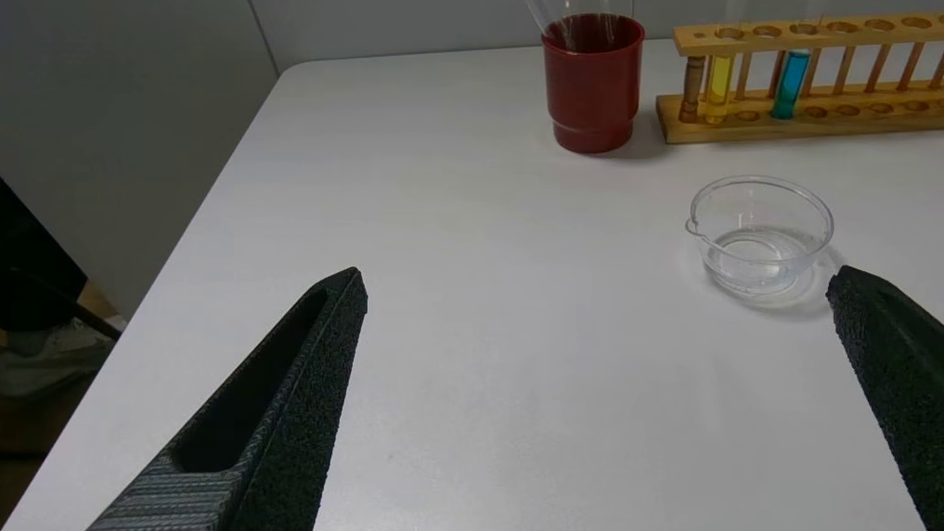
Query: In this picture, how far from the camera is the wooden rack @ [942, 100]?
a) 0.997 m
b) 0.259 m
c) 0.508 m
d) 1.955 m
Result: c
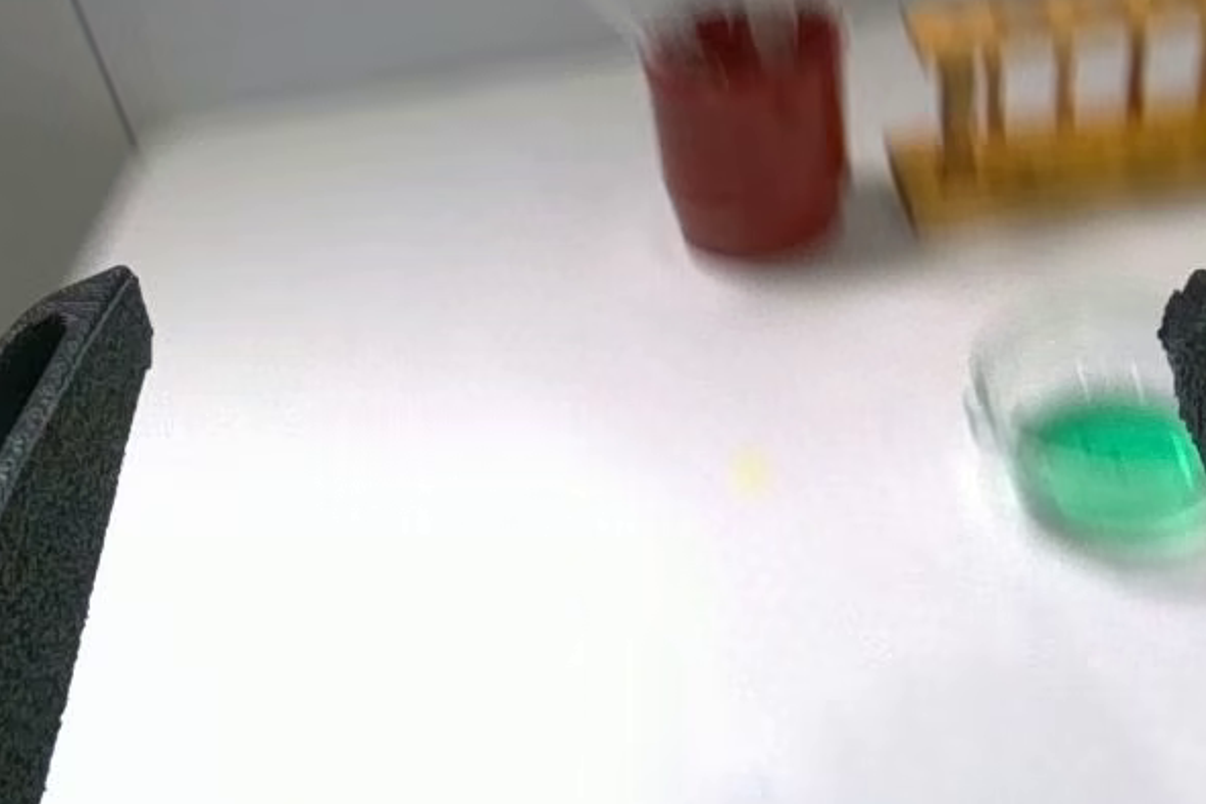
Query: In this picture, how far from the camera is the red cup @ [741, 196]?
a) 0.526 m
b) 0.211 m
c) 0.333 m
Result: a
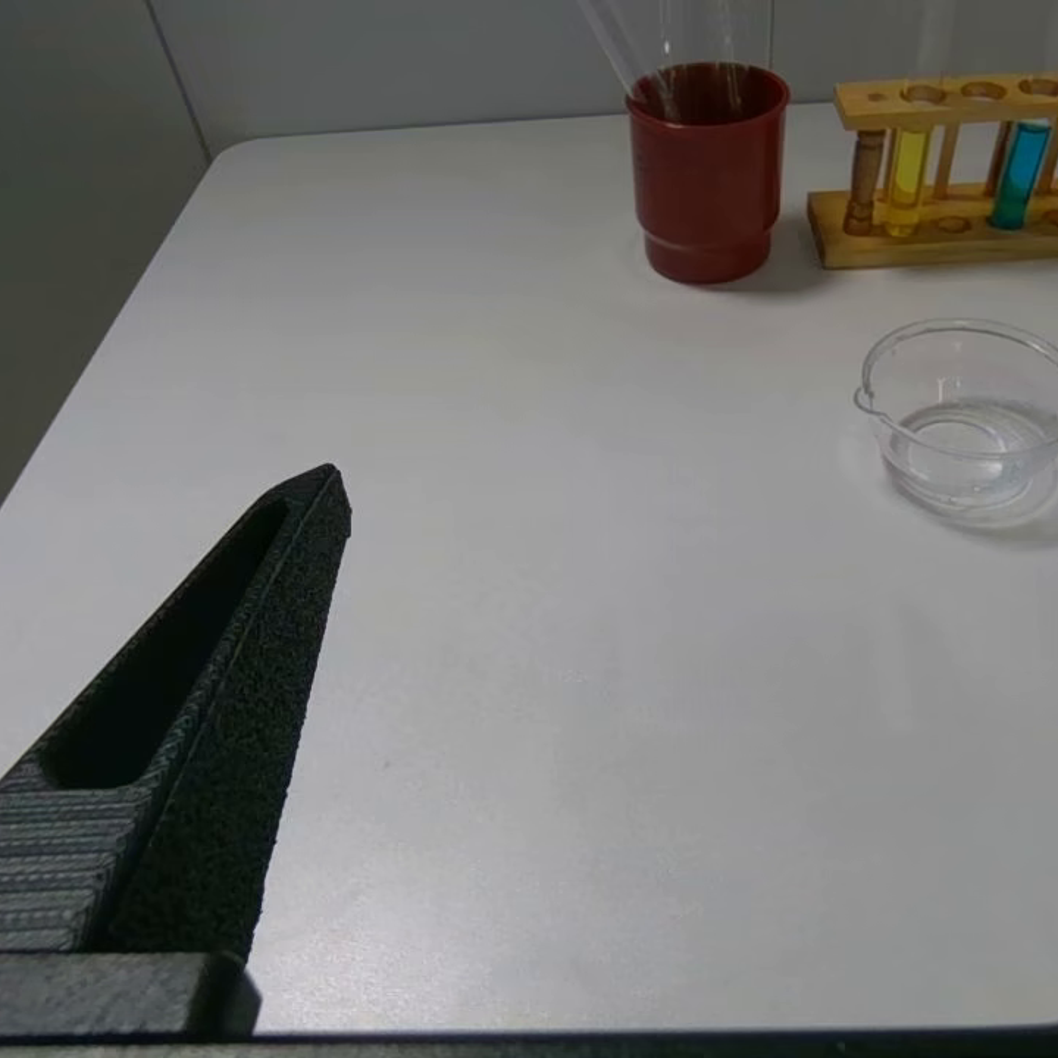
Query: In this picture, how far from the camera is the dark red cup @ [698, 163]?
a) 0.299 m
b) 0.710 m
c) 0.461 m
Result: c
